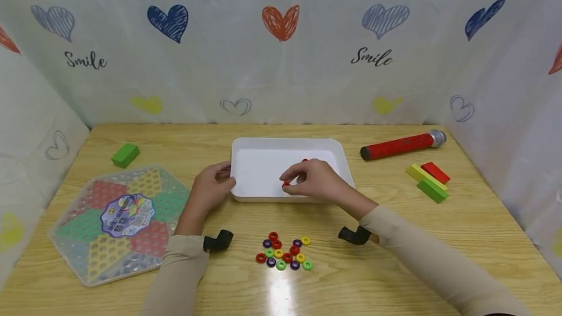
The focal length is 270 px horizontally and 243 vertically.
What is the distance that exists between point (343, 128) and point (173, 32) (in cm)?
51.4

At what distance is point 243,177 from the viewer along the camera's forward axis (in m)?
0.606

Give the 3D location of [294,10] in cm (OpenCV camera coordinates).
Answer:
(2.3, -29.7, 49.4)

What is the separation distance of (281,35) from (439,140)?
510mm

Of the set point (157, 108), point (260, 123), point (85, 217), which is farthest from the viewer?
point (260, 123)

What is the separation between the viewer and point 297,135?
75.5 centimetres

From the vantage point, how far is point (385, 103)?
748mm

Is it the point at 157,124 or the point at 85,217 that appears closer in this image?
the point at 85,217

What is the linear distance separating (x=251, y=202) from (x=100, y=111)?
0.473 metres

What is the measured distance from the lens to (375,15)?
1.751 feet

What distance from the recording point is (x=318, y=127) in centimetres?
78.5

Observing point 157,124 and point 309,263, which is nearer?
point 309,263

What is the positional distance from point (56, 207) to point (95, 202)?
81 millimetres

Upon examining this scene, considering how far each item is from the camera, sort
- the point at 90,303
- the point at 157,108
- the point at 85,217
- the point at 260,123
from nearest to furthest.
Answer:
the point at 90,303, the point at 85,217, the point at 157,108, the point at 260,123

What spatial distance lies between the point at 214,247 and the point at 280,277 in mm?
134

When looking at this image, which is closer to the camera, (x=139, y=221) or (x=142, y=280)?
(x=142, y=280)

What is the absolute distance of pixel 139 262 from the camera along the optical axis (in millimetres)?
471

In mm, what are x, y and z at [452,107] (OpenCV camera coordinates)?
(468, -155, 801)

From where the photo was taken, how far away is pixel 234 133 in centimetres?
74.1

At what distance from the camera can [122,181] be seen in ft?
1.899

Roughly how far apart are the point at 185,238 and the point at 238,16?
0.450 meters

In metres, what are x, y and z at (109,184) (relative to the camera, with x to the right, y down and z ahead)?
(-0.380, 0.064, 0.563)

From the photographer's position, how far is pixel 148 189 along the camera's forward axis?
56.1 centimetres
